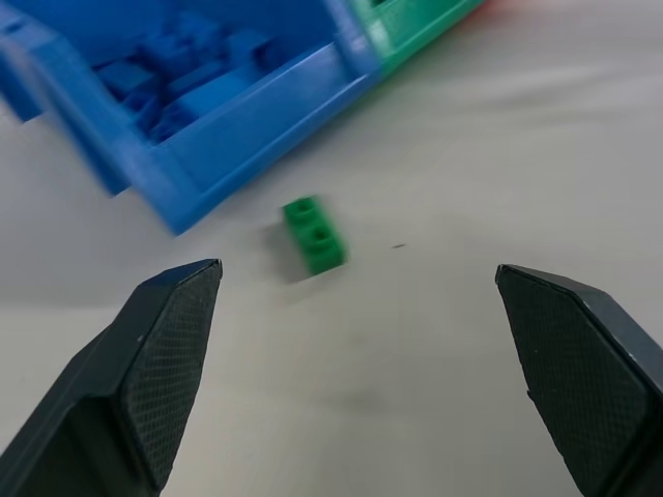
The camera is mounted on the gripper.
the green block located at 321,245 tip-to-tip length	1.4 inches
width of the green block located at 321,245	0.7 inches
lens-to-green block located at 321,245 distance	6.6 inches
